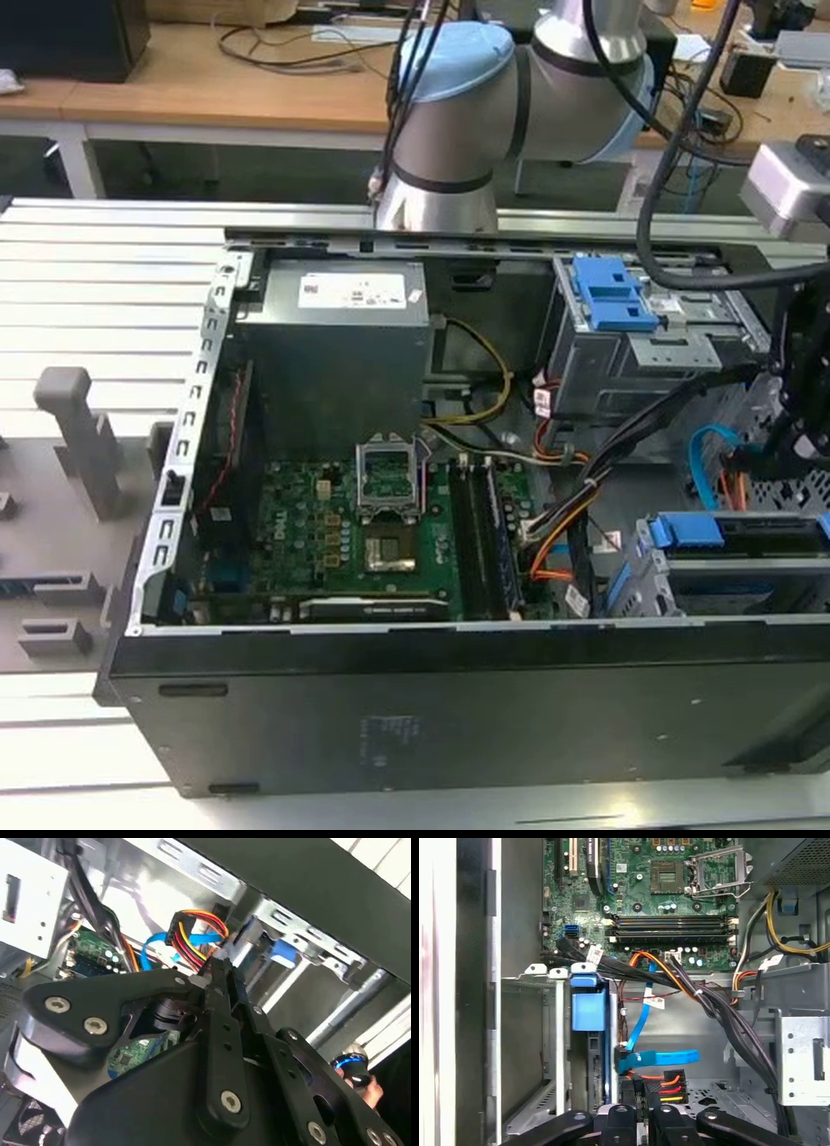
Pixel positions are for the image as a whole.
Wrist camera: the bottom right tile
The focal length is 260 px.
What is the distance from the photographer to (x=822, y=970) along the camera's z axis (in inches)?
7.03

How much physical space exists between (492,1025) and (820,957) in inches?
13.84

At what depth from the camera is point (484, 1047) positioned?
0.166 meters

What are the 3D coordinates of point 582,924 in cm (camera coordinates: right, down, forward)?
(-5.0, -8.9, 32.2)

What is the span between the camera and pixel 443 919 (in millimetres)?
346

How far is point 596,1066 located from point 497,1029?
0.073 meters

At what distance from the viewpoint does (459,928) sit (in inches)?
6.51

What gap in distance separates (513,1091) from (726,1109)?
0.690ft

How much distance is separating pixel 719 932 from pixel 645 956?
0.101m

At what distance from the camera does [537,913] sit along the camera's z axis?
30.5 cm

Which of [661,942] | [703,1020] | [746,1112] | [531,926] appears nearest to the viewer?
[746,1112]

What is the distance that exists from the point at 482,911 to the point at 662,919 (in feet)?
0.678

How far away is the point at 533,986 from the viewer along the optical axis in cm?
28.1

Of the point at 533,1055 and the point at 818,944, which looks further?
the point at 818,944

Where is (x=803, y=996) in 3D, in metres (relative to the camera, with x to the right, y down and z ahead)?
(0.142, 0.001, 0.198)

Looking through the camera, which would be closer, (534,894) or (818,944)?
(534,894)

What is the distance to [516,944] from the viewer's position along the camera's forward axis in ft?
0.790

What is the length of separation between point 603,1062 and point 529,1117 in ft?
0.268

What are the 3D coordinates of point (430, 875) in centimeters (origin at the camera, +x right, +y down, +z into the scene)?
(-26.4, -16.4, 34.6)

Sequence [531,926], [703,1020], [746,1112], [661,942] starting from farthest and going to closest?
[703,1020]
[661,942]
[531,926]
[746,1112]

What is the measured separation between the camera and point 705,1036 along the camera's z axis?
334 millimetres

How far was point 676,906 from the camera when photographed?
0.321 m

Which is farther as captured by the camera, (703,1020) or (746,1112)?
(703,1020)
